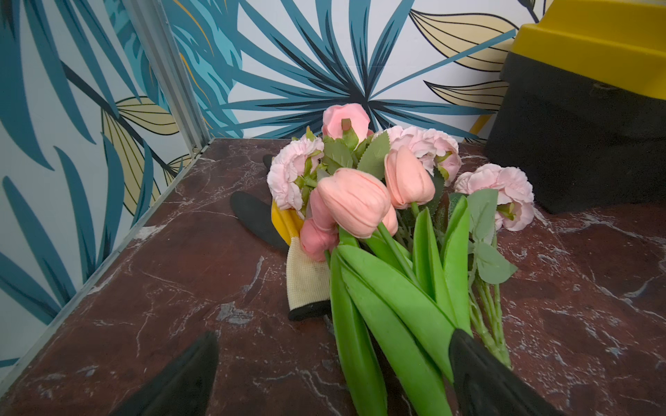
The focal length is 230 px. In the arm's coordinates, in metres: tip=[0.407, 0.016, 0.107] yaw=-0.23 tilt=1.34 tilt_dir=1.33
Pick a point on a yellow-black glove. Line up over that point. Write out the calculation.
Yellow-black glove: at (306, 281)
Where the gripper would land: (329, 402)
Gap right in the image ≈ -0.020 m
Gap up in the image ≈ 0.073 m
Image right, in the arm's axes = (cos(yaw), sin(yaw)) = (cos(-0.23), sin(-0.23)) = (0.974, -0.228)
Image up, in the arm's axes = (-sin(yaw), cos(yaw)) = (0.228, 0.974)
Move = gap right × image right + gap up × image up = -0.020 × (0.974, -0.228) + 0.073 × (0.228, 0.974) = (-0.003, 0.076) m
Target = tip + move = (0.407, 0.016) + (-0.003, 0.076) = (0.404, 0.092) m
Length of the move = √((-0.003)² + 0.076²) = 0.076 m
Lined up to begin with (within 0.02 m)? 0.076 ≥ 0.02, so no
